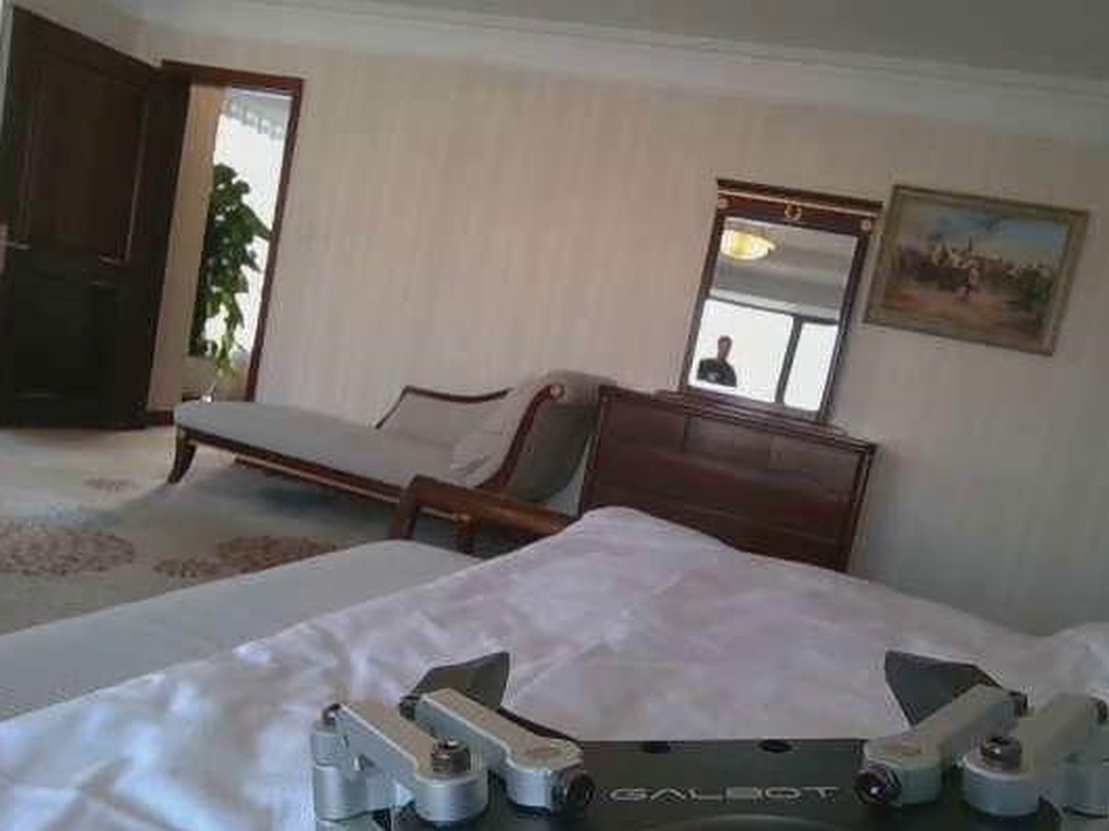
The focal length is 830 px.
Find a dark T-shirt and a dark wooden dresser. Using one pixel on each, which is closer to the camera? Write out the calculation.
Dark T-shirt: pixel (714, 369), depth: about 369.0 cm
Dark wooden dresser: pixel (768, 484), depth: about 322.8 cm
Comparison: 322.8 < 369.0
Closer: dark wooden dresser
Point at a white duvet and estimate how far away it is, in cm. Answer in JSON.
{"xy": [145, 813], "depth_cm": 49.8}
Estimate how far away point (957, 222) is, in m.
3.411
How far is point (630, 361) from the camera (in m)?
3.807
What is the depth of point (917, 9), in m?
2.955
